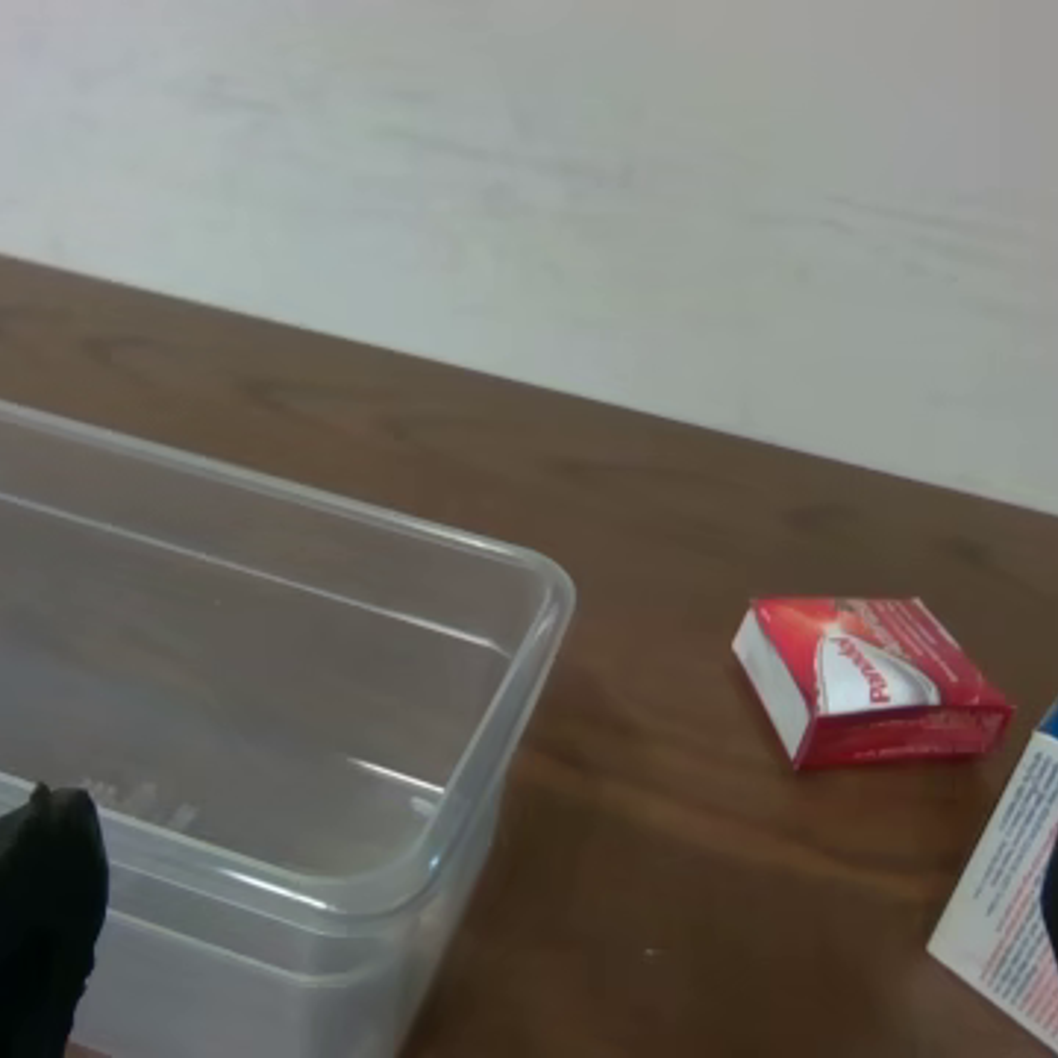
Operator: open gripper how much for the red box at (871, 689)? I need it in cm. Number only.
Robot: 9.0
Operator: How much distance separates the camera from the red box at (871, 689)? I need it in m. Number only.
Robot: 0.350
